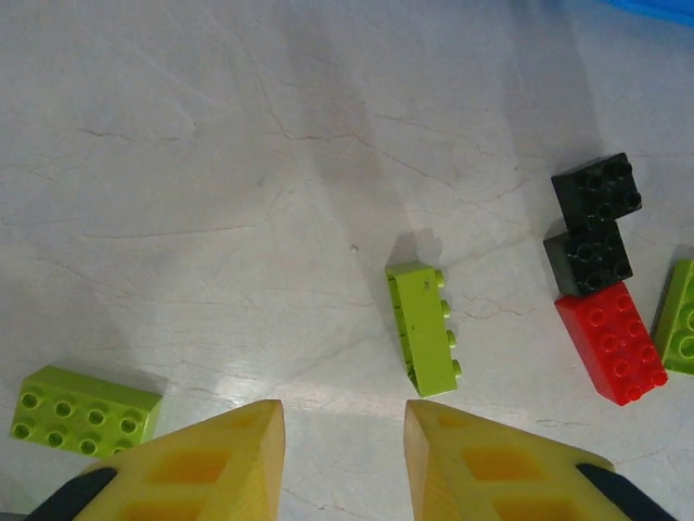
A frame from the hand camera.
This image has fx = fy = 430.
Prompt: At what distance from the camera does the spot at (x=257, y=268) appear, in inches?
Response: 9.0in

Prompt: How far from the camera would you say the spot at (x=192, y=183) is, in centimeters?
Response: 22.3cm

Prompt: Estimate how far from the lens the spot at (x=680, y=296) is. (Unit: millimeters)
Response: 234mm

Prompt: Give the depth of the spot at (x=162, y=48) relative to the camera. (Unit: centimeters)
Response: 21.5cm

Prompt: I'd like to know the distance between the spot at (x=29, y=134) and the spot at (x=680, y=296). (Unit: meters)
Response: 0.357m

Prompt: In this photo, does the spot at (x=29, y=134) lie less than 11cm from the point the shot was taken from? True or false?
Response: false

